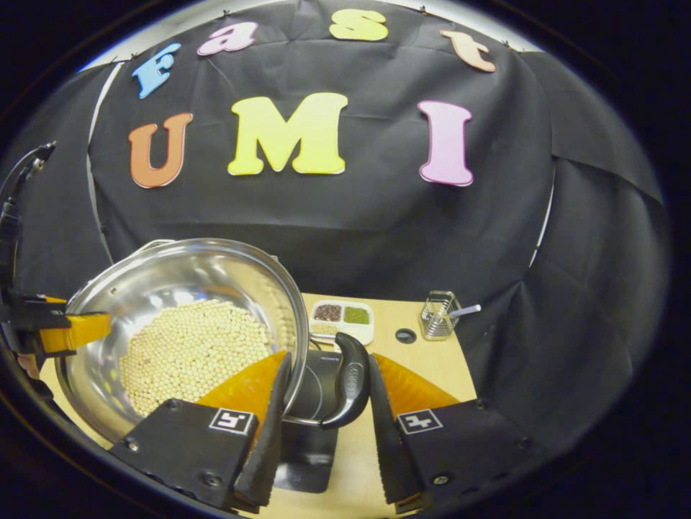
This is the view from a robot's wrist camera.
From where the picture was taken, the surface at 305,119 is about 55.0cm away.
Measured from the camera, the surface at 350,240 is 71.3cm away.
As the crow flies, the surface at 199,225 to the surface at 431,150 is 79.8cm.
Relative to the camera, the surface at 355,374 sits at a depth of 12.5cm.
Comparing the surface at 431,150 and the surface at 199,225, the more distant object is the surface at 199,225.
Relative to the camera, the surface at 441,405 sits at a depth of 7.4cm.
The distance between the lens and the surface at 189,197 is 62.9cm.
